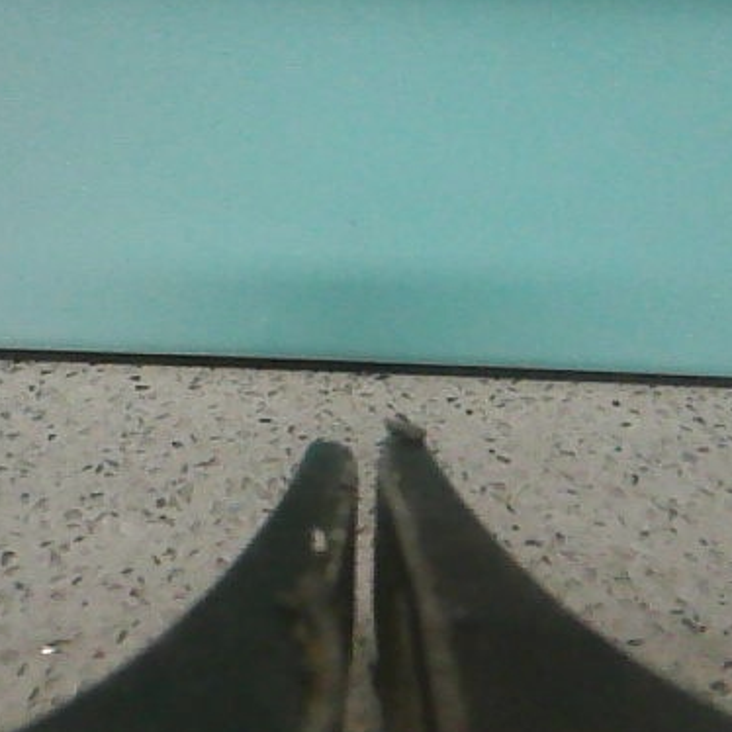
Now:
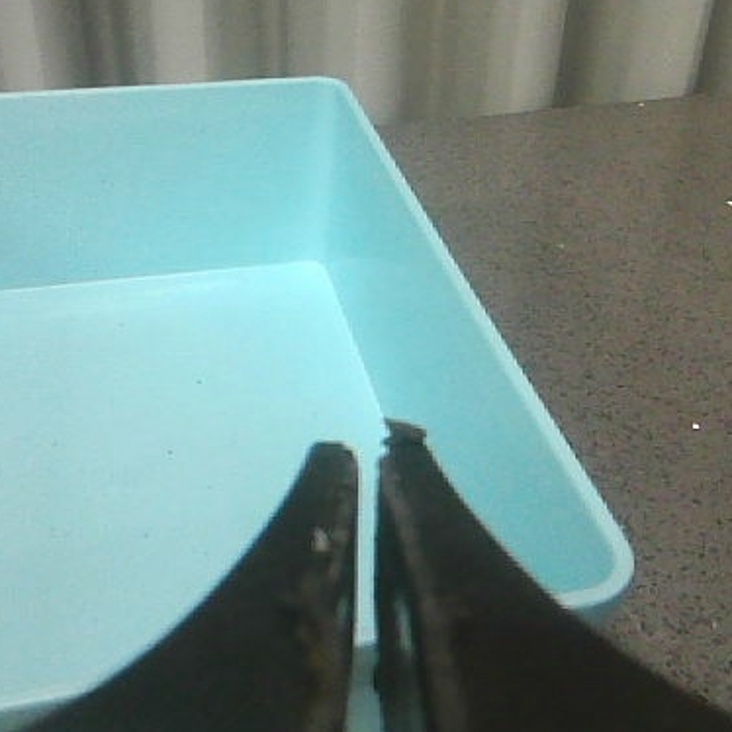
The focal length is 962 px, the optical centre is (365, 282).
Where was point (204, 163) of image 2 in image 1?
out of view
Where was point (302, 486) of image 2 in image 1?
on the gripper
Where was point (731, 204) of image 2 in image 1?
out of view
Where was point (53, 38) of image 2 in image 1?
out of view
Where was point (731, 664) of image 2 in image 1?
out of view
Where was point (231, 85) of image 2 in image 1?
out of view
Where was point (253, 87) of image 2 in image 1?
out of view
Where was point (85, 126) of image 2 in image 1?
out of view
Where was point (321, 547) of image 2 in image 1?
on the gripper
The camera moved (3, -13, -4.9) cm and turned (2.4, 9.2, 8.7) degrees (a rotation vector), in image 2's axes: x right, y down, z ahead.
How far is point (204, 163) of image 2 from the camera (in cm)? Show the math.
Same point in image 1: out of view, so can't triangulate
Estimated depth ≈ 46.0 cm
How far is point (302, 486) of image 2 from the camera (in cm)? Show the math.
Same point in image 1: it moves with the camera, so can't triangulate
Estimated depth ≈ 9.8 cm
